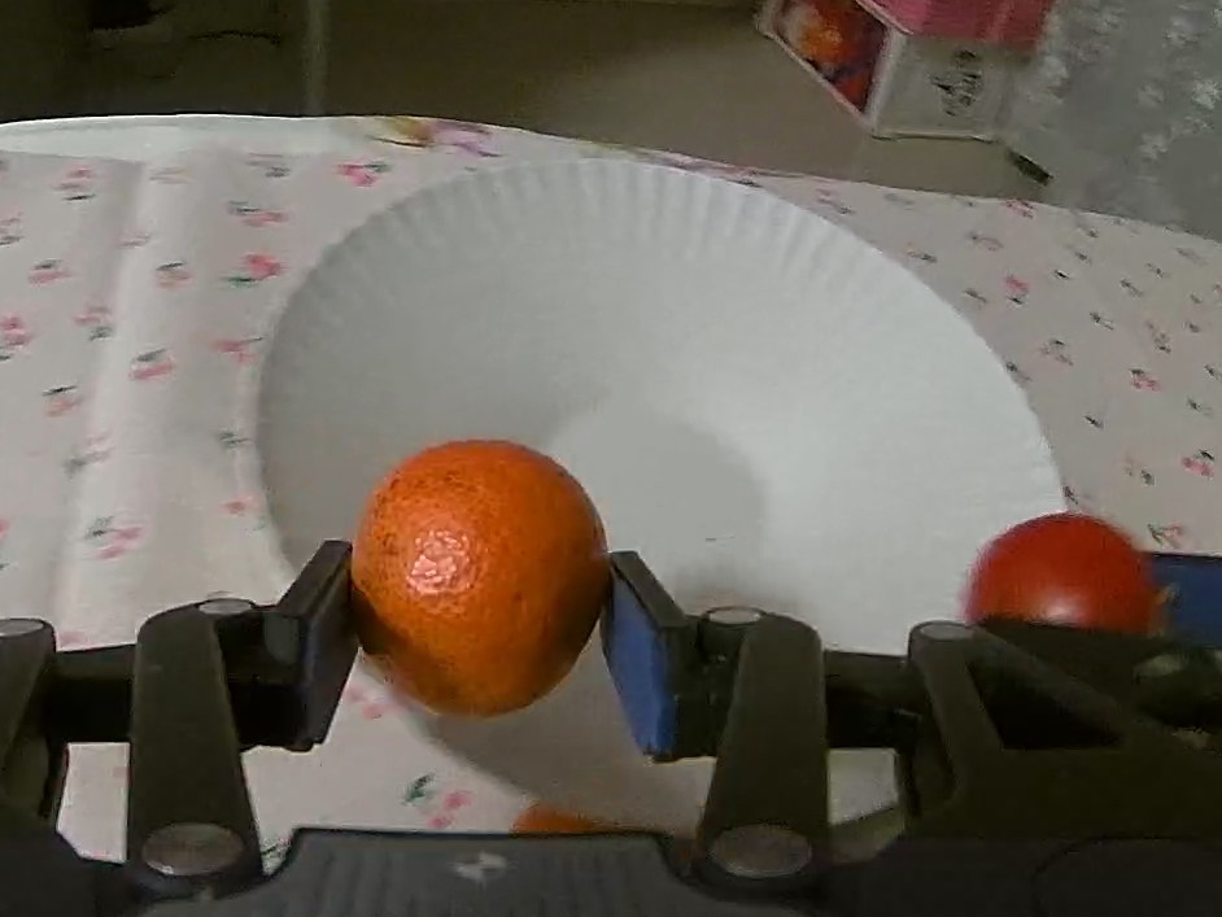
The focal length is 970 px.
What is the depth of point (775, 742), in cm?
7.5
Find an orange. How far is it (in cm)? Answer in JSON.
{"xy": [483, 557], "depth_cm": 12.2}
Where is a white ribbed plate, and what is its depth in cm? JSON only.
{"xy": [771, 410], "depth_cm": 27.4}
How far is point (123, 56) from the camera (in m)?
1.062
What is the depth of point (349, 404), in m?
0.234
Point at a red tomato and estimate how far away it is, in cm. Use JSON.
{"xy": [1060, 568], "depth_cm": 14.6}
